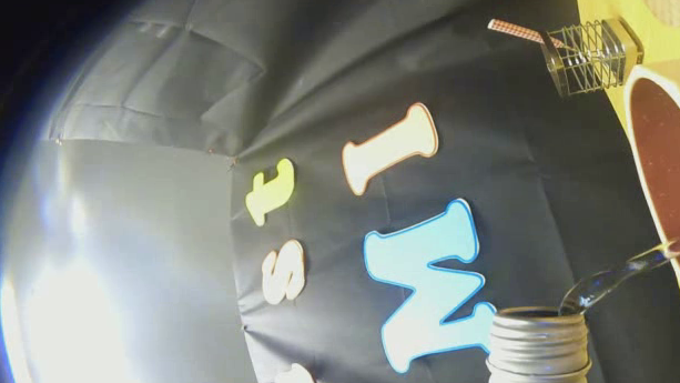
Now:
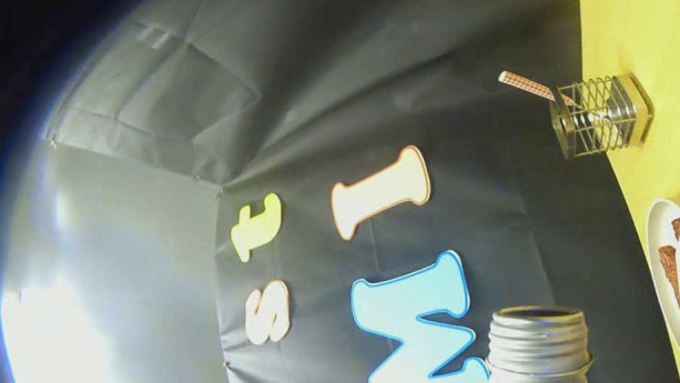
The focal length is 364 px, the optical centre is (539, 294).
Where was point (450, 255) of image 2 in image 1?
[459, 203]
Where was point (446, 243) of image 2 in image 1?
[455, 192]
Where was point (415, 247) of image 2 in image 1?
[425, 197]
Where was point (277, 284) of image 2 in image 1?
[293, 244]
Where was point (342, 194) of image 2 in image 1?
[352, 153]
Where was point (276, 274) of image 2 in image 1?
[291, 234]
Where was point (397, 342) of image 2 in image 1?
[409, 290]
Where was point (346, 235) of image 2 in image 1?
[358, 191]
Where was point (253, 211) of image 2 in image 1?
[266, 177]
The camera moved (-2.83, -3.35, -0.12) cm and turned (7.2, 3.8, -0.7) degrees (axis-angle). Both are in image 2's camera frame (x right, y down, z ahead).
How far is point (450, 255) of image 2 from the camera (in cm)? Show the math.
Same point in image 1: (459, 203)
Lens distortion: too large to triangulate
Depth by eye ≈ 69.9 cm
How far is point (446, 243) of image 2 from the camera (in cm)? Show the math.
Same point in image 1: (455, 192)
Lens distortion: too large to triangulate
Depth by eye ≈ 71.1 cm
